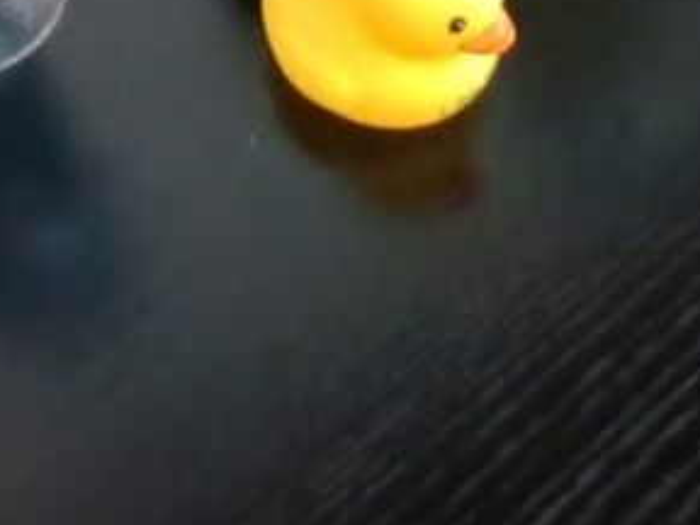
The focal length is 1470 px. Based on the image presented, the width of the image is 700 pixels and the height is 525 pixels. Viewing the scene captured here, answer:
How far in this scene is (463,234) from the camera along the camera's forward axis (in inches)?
11.21

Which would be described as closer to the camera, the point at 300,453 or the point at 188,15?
the point at 300,453

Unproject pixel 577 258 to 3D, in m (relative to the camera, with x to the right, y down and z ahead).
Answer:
(0.043, -0.001, 0.283)

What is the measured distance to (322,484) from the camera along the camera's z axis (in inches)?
10.13

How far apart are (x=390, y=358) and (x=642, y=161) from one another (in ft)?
0.223

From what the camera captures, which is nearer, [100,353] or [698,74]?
[100,353]

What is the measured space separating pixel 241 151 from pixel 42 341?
0.181 feet

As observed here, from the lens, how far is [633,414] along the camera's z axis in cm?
26.7

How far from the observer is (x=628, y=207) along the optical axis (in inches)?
11.39

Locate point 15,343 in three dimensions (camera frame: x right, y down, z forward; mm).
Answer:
(-61, 15, 268)

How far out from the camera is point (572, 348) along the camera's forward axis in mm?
273

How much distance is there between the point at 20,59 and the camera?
300 mm

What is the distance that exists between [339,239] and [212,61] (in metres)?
0.050

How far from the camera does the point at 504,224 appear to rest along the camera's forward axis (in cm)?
28.6

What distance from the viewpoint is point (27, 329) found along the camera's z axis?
0.885ft

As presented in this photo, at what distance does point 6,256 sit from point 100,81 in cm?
4.4

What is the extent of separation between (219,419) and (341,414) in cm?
2.2

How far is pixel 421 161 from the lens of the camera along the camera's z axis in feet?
0.960

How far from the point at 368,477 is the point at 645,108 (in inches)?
3.91

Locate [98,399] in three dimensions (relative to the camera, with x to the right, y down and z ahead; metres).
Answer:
(-0.045, 0.024, 0.263)

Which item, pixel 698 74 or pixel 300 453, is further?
pixel 698 74
